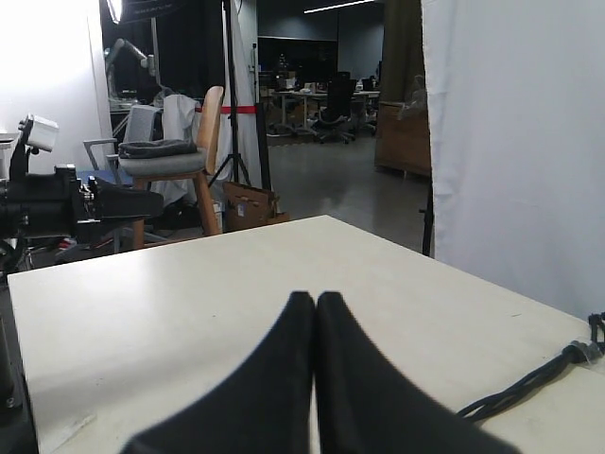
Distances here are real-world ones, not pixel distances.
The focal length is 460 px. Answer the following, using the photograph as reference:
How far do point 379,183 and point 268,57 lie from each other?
7.046 feet

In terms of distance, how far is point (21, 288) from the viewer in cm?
80.5

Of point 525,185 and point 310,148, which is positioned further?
point 310,148

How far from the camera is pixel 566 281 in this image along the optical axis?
38.94 inches

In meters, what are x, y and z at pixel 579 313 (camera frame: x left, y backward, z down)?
(-0.575, -0.972, 0.217)

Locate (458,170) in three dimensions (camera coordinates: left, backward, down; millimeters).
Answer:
(-398, -1182, -95)

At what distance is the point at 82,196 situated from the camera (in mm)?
464

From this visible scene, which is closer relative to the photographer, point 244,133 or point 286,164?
point 244,133

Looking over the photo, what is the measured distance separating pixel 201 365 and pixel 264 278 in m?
0.265

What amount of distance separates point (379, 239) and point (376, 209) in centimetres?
272.8

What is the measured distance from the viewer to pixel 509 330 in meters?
0.667

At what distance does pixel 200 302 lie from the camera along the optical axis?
748mm

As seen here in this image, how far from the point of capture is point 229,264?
897 mm

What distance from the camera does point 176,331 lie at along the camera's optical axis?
66.3 cm

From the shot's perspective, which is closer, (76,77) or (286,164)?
(76,77)

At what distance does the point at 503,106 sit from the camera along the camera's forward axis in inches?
40.98

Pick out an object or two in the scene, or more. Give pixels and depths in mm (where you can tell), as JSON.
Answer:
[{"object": "cord", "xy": [529, 384]}, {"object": "chair", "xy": [175, 162], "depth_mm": 2008}]

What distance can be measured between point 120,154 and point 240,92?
1.381 m
